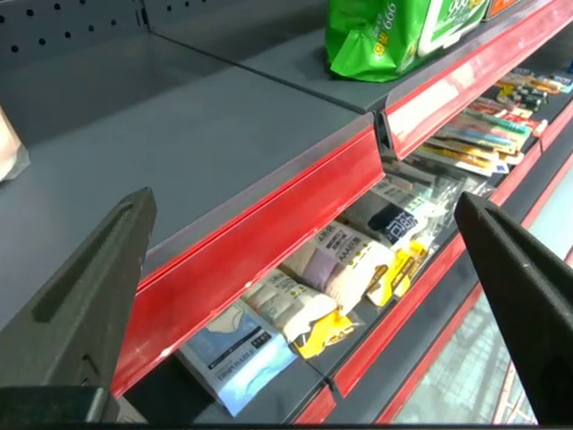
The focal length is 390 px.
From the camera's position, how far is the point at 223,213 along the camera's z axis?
0.21 meters

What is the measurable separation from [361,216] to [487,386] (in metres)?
0.72

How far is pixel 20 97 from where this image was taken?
0.33 meters

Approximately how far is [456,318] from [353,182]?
3.112ft

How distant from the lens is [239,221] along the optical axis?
0.705 ft

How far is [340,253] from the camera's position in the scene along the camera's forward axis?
653mm

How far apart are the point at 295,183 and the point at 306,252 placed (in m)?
0.45

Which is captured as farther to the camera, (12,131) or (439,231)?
(439,231)

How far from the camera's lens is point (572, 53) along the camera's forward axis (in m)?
1.31

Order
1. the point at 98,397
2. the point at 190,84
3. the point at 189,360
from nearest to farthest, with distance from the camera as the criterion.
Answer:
the point at 98,397
the point at 190,84
the point at 189,360

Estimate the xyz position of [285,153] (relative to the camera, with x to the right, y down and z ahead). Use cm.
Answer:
(-0.1, -3.8, 24.5)

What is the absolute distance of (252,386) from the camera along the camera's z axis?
0.54 m

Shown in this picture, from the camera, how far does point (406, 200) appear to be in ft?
2.32

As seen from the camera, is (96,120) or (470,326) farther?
(470,326)

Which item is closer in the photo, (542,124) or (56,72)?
(56,72)

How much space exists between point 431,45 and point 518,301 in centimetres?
28.5

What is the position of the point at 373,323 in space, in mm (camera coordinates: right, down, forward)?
(144, 181, 652)

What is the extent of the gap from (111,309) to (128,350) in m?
0.10

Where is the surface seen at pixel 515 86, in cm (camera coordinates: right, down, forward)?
(69.1, -38.8, 119.3)

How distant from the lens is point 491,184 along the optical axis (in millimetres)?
886

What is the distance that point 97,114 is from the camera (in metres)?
0.30

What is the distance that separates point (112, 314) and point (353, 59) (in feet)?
0.91

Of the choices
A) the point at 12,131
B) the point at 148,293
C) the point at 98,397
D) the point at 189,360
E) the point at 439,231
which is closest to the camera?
the point at 98,397
